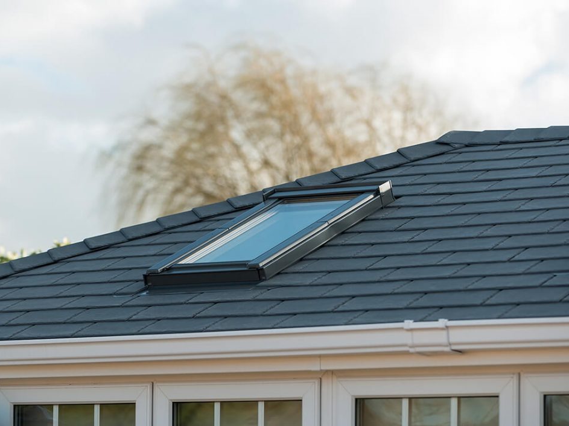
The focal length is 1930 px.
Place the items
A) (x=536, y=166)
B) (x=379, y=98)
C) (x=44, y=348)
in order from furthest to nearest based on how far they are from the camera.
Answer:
(x=379, y=98) → (x=536, y=166) → (x=44, y=348)

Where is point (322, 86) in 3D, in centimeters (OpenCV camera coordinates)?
(90, -298, 4550)

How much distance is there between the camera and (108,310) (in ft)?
41.7

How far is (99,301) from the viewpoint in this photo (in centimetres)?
1311

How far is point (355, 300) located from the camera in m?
11.3

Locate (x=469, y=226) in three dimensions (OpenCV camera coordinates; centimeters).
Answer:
(125, 9, 1310)

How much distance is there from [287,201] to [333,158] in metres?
29.1

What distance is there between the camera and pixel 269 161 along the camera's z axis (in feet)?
148

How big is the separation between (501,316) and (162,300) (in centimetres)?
334

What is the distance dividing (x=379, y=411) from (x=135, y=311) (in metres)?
2.19

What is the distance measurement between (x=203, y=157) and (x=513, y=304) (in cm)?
3543

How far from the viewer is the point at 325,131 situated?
45409mm

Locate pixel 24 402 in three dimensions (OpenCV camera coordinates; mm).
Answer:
(-1695, 1235, 12589)

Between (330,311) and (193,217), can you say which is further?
(193,217)

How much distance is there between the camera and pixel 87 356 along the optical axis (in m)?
11.5

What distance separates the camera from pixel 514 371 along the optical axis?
10222 millimetres

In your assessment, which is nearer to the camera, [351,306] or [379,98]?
[351,306]

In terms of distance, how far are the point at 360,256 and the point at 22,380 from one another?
2366 mm

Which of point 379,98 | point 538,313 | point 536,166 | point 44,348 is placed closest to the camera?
point 538,313

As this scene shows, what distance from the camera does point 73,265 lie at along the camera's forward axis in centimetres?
1518

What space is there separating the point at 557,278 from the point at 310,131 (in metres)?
34.7

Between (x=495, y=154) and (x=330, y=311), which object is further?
(x=495, y=154)

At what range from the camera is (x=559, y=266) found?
434 inches
